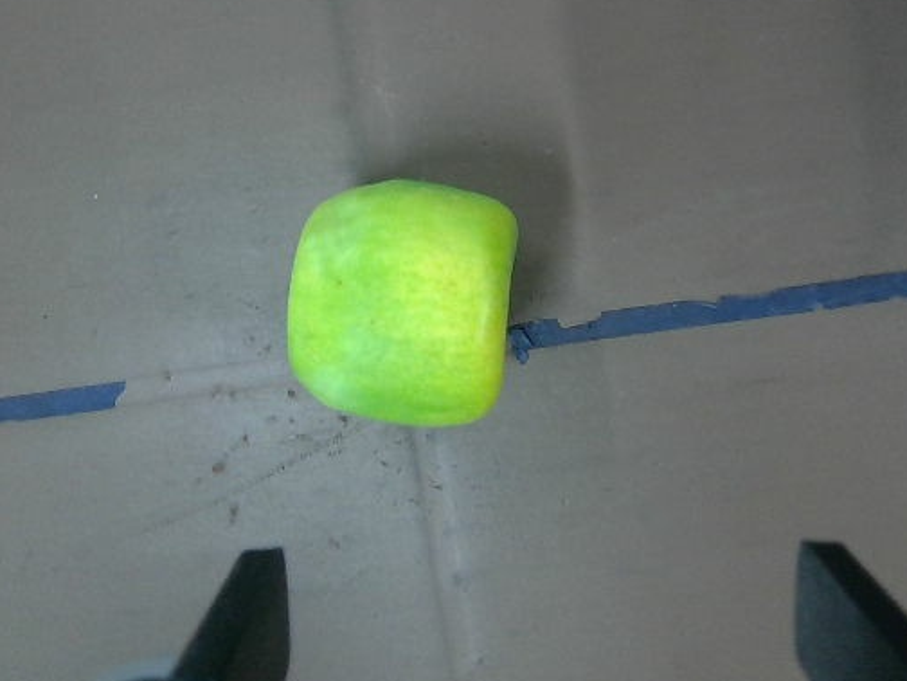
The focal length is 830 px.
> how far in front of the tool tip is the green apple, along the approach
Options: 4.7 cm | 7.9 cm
7.9 cm
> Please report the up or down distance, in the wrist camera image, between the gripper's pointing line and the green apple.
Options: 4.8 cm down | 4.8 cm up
4.8 cm up
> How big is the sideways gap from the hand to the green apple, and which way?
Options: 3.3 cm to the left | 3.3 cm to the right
3.3 cm to the left
